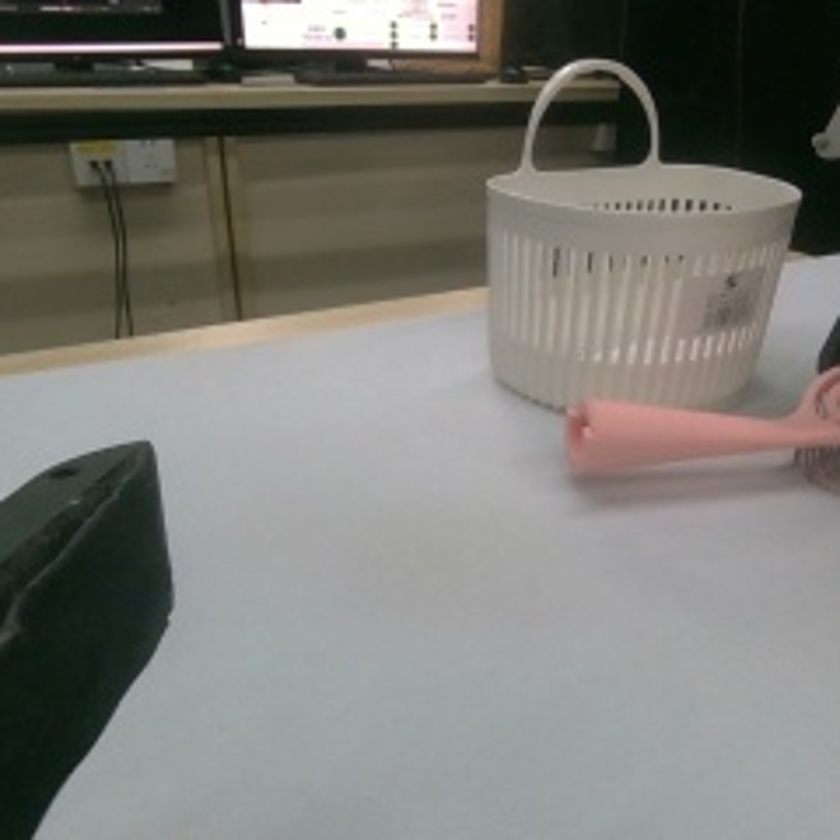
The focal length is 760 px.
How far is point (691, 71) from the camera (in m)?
1.507
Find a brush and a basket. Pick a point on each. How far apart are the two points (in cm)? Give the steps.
Brush: pixel (757, 428), depth: about 30.6 cm
Basket: pixel (635, 281), depth: about 33.0 cm
Offset in the image plane: about 7.7 cm
Depth offset = 33.0 - 30.6 = 2.4 cm
Total distance = sqrt(offset in the image plane^2 + depth offset^2) = sqrt(7.7^2 + 2.4^2) = 8.1 cm
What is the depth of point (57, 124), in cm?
124.0
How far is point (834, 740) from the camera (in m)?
0.202
